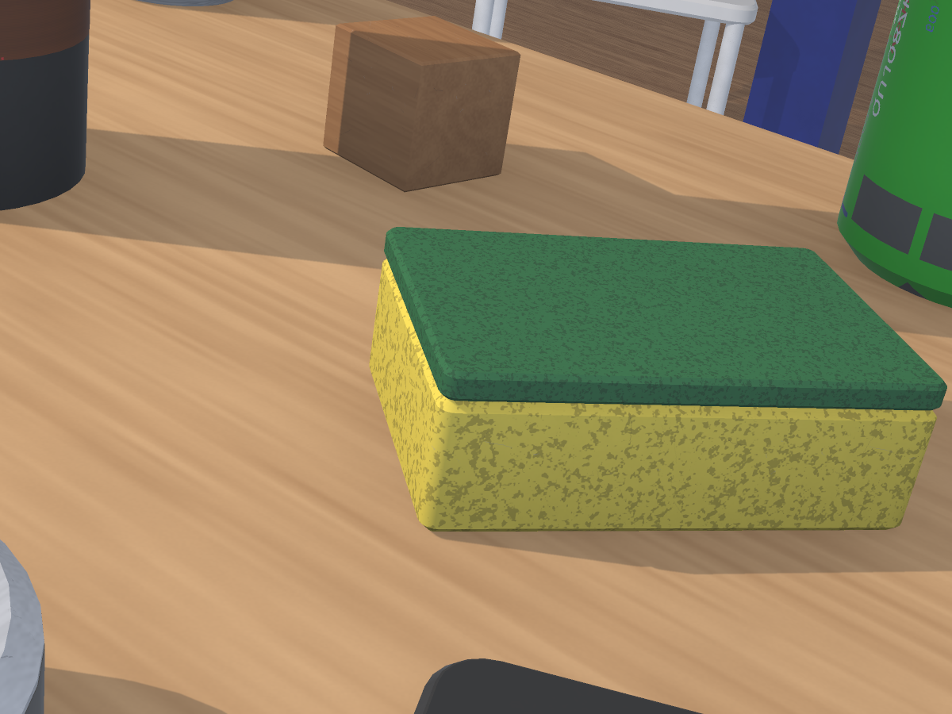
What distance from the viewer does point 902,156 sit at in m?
0.404

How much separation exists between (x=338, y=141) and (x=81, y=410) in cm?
17.4

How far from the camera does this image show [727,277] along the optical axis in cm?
31.4

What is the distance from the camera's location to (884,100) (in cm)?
41.2

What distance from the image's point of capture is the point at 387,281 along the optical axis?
307 millimetres

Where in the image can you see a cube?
(420, 101)

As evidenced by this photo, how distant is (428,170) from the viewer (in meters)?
0.430

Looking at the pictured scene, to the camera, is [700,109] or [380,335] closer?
[380,335]

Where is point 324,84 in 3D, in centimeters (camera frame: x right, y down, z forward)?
(-5.4, -9.6, 50.9)

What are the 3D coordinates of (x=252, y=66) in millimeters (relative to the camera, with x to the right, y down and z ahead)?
(-80, -104, 516)

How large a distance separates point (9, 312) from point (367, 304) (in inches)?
3.33

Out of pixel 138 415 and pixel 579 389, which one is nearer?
pixel 579 389

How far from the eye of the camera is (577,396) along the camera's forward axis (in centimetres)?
26.3

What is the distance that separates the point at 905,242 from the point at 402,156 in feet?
0.480

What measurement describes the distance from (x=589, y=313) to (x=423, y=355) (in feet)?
0.116

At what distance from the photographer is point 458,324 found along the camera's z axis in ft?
0.897

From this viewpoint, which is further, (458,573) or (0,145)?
(0,145)

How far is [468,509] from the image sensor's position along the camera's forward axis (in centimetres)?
27.0
